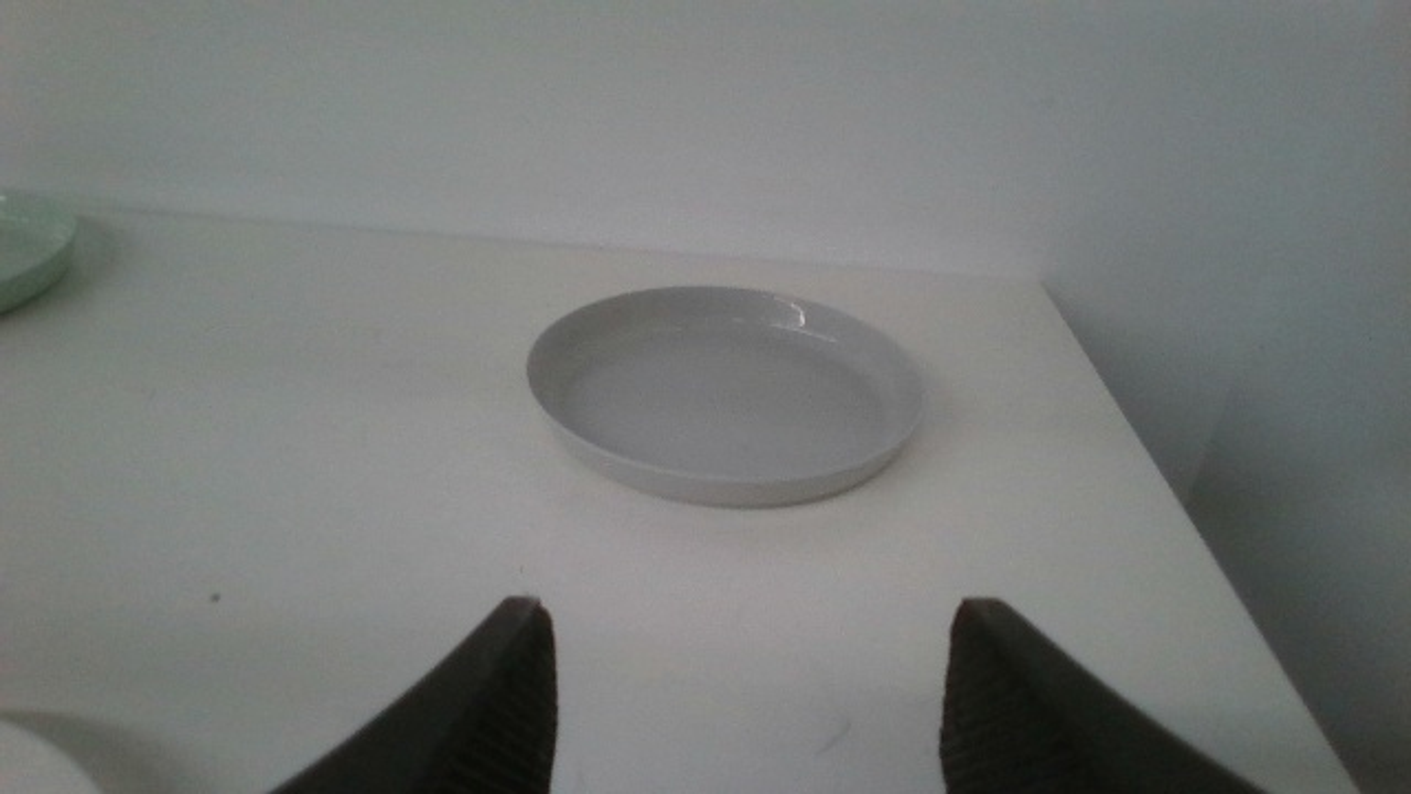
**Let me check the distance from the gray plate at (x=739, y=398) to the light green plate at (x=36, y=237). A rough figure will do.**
423 mm.

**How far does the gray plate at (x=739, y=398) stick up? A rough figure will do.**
17 mm.

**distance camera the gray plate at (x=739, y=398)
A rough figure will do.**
488 mm.

